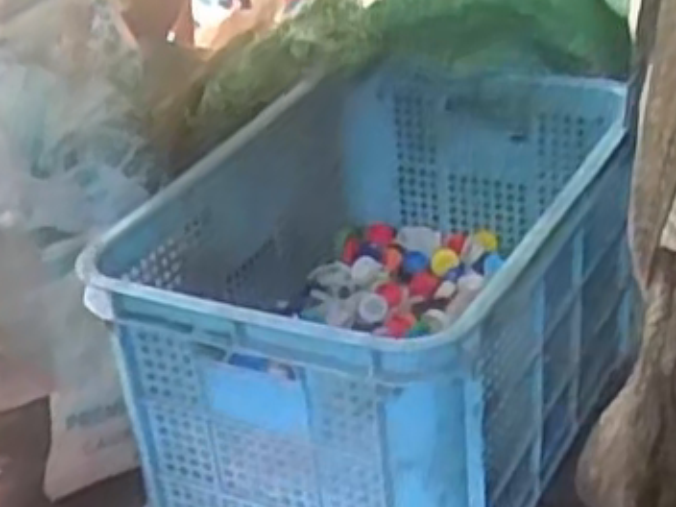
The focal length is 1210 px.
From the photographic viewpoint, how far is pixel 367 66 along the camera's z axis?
4.154ft

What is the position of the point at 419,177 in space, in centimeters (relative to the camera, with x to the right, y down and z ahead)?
(9.4, -8.7, 140.0)

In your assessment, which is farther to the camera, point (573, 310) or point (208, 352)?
point (573, 310)

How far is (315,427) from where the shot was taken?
0.958m

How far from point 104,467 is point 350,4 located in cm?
58.8

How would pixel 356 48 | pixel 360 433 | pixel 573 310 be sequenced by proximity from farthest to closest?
pixel 356 48
pixel 573 310
pixel 360 433

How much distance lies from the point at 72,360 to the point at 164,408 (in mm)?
127

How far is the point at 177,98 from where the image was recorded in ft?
4.741

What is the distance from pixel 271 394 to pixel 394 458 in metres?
0.112

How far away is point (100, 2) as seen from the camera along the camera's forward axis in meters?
1.245

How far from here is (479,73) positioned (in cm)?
125.4

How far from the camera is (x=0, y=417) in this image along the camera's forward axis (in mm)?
1114

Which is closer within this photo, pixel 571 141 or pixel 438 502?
pixel 438 502

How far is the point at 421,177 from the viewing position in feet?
4.595

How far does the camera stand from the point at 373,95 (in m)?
1.330

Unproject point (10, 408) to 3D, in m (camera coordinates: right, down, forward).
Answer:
(-0.304, 0.144, 1.114)

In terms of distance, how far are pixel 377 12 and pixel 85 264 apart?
0.425 meters

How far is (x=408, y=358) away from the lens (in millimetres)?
865

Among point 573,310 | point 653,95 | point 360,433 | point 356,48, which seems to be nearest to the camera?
point 653,95

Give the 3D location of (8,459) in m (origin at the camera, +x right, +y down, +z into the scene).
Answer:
(-0.307, 0.192, 1.113)

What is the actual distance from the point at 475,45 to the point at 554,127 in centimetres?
11.8

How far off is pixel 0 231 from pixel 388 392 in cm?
41.7

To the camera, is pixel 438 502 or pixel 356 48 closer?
pixel 438 502
